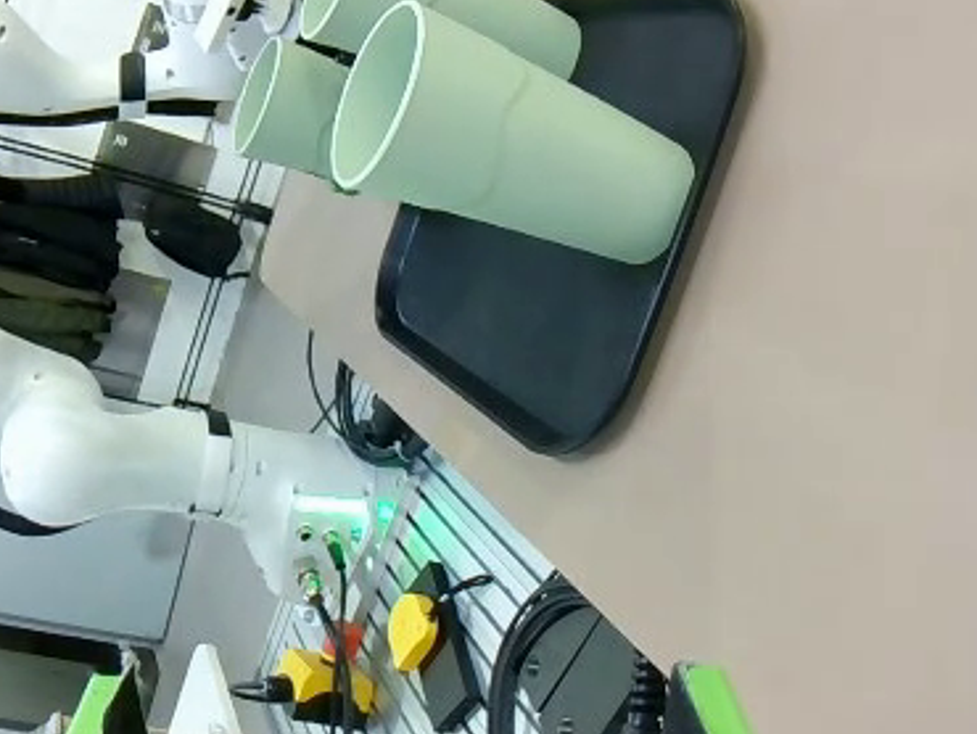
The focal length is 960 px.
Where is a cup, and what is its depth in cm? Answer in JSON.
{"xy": [450, 125], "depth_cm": 37.3}
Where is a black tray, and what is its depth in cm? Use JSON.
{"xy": [532, 328], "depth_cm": 54.9}
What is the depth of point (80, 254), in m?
3.933
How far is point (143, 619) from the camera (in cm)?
476.2
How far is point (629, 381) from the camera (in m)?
0.441
